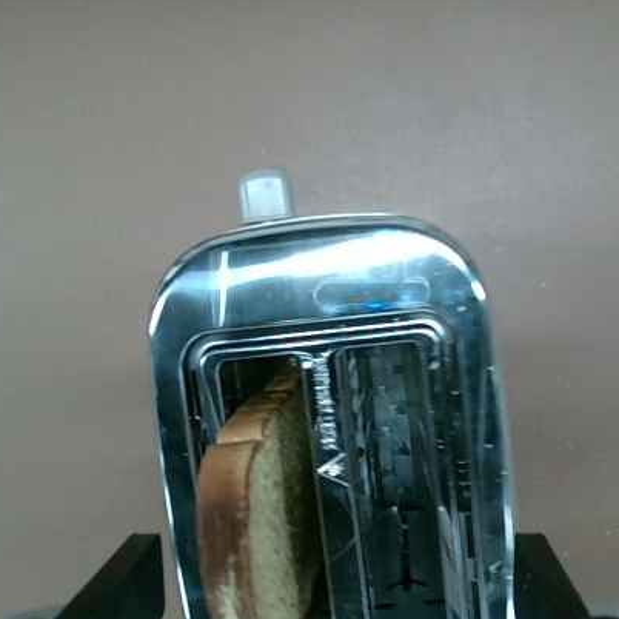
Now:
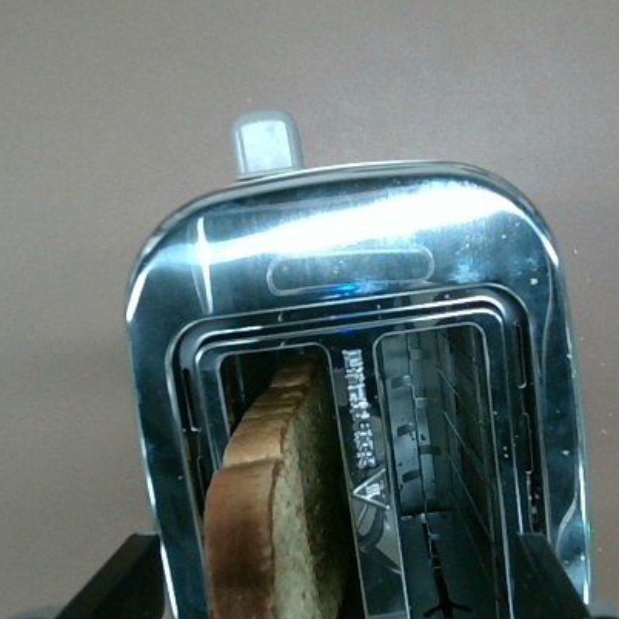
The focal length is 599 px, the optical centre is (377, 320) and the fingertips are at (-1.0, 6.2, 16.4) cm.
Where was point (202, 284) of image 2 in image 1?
[207, 305]
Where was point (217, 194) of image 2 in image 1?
[222, 237]
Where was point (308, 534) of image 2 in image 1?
[286, 507]
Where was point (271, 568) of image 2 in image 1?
[246, 517]
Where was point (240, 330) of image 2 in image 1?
[235, 341]
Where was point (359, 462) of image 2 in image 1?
[323, 447]
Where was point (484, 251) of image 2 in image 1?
[422, 285]
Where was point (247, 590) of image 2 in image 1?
[226, 530]
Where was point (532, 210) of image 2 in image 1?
[462, 253]
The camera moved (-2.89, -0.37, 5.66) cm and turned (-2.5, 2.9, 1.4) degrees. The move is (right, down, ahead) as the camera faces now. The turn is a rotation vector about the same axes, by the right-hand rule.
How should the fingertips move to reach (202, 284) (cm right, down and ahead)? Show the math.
Same point in image 1: (207, 305)
Lens distortion: small
Without the rotation = (207, 305) rotated by (2.5, -2.9, -1.4) degrees = (173, 283)
Disparity in x = 173 − 202 = -29 px
Pixels from centre = 173 − 377 = -204 px
Depth = (focal length × move right − pixels from centre × move ahead) ÷ disparity = (599 × (-2.89) − (-204) × 5.66) ÷ (-29) = (-1731.11 − (-1154.64)) ÷ (-29) = -576.47 ÷ (-29) = 19.9 cm
Right of the camera = (x − centre x) × depth ÷ focal length = (202 − 377) × 19.9 ÷ 599 = -5.8 cm
Down from the camera = (y − centre y) × depth ÷ focal length = (284 − 320) × 19.9 ÷ 599 = -1.2 cm
Offset = (right, down, depth) − fingertips = (-5.8, -1.2, 19.9) − (-1.0, 6.2, 16.4) = (-4.8, -7.4, 3.5) cm
Would closing now pinch that exact spot? no
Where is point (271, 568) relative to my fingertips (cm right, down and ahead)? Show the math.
Same point in image 1: (246, 517)
Lens distortion: small
Without the rotation = (246, 517) rotated by (2.5, -2.9, -1.4) degrees = (220, 494)
Disparity in y = 494 − 568 = -74 px
Pixels from centre = 494 − 320 = 174 px
Depth = (focal length × move down − pixels from centre × move ahead) ÷ disparity = (599 × (-0.37) − 174 × 5.66) ÷ (-74) = (-221.63 − 984.84) ÷ (-74) = -1206.47 ÷ (-74) = 16.3 cm
Right of the camera = (x − centre x) × depth ÷ focal length = (271 − 377) × 16.3 ÷ 599 = -2.9 cm
Down from the camera = (y − centre y) × depth ÷ focal length = (568 − 320) × 16.3 ÷ 599 = 6.7 cm
Offset = (right, down, depth) − fingertips = (-2.9, 6.7, 16.3) − (-1.0, 6.2, 16.4) = (-1.9, 0.5, -0.1) cm
Would closing now pinch that exact spot? yes
